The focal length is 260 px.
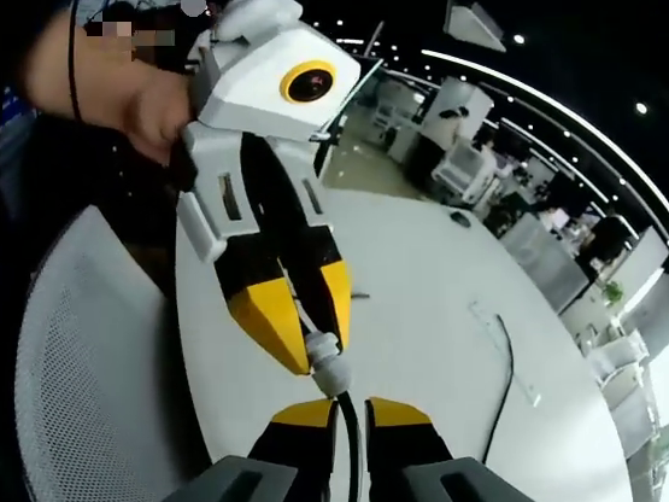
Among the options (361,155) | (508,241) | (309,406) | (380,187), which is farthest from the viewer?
(361,155)

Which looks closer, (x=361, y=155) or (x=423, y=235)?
(x=423, y=235)

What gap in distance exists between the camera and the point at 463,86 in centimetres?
371.7

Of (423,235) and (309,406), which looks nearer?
(309,406)

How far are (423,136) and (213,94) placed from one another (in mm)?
3901

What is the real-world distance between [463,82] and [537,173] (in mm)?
2225

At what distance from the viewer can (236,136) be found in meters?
0.114

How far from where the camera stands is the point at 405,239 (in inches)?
25.89

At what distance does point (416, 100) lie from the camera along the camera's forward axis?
435.7cm

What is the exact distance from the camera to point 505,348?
0.474 meters

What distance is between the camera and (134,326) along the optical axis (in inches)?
9.42

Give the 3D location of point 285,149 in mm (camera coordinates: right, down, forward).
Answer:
(-30, -62, 143)

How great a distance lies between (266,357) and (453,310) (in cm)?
40.6

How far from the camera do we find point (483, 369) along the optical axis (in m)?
0.402

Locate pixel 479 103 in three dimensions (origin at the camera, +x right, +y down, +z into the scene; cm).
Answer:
(274.5, -296.5, 378.4)

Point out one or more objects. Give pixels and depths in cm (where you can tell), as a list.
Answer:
- black cable (353, 460)
- gland (326, 360): 11.1 cm

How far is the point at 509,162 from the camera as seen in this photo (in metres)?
2.747
